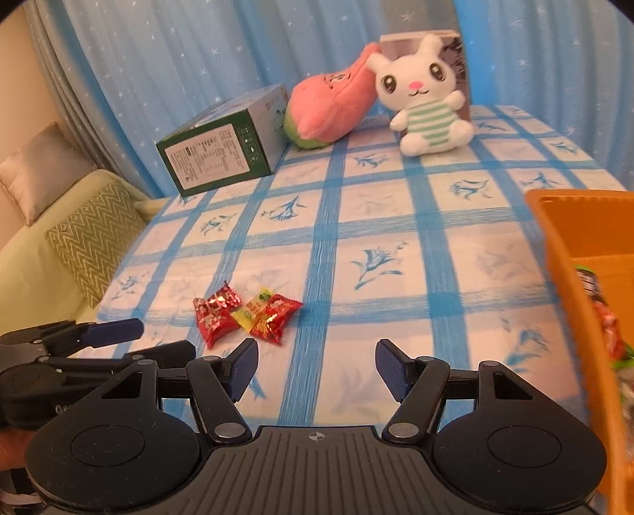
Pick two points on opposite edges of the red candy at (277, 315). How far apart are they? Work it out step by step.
Actual span ≈ 4.3 cm
Edges: (264, 339), (287, 298)
Span in pixels = √((287 - 264)² + (339 - 298)²) = 47 px
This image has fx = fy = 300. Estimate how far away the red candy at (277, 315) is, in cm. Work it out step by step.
Distance = focal length · actual span / span in pixels = 300 · 4.3 / 47 = 27.4 cm
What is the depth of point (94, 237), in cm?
91.3
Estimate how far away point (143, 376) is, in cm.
7.4
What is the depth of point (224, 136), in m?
0.448
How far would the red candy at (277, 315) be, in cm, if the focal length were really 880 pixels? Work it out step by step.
Distance = focal length · actual span / span in pixels = 880 · 4.3 / 47 = 80.5 cm
